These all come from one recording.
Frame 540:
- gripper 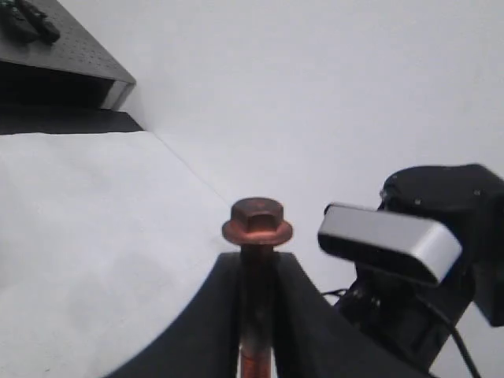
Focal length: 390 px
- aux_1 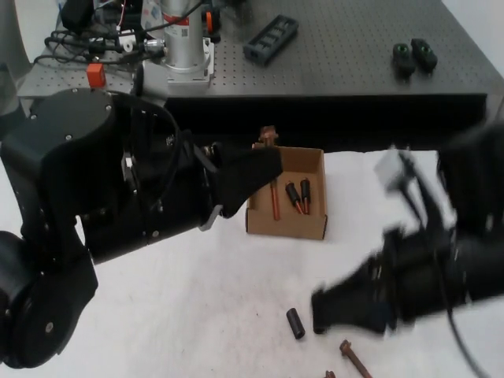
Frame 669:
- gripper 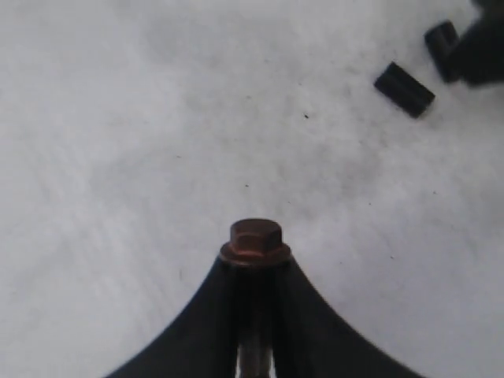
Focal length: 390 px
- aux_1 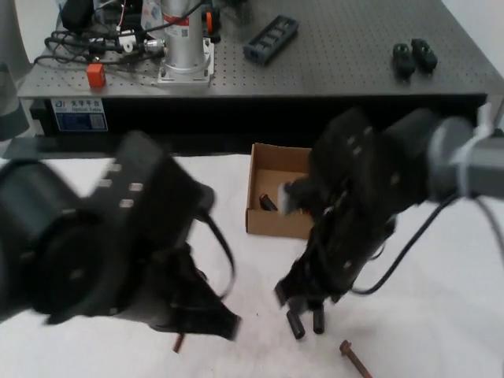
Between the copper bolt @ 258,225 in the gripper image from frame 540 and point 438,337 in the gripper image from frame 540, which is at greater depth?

point 438,337 in the gripper image from frame 540

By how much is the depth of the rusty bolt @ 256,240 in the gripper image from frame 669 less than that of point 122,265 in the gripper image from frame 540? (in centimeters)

36.4 cm

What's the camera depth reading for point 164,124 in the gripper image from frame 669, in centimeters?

about 24.3 cm

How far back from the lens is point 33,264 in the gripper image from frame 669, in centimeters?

about 23.1 cm

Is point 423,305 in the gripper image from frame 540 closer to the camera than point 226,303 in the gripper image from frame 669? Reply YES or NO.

NO

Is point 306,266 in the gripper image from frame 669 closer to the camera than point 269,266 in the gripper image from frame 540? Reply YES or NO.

NO

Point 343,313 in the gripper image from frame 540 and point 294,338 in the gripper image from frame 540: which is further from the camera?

point 343,313 in the gripper image from frame 540

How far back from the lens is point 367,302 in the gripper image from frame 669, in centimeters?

about 22.9 cm

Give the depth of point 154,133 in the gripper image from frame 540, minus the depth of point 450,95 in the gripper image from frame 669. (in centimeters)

51.8 cm

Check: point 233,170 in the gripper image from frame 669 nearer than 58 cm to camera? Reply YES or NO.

YES

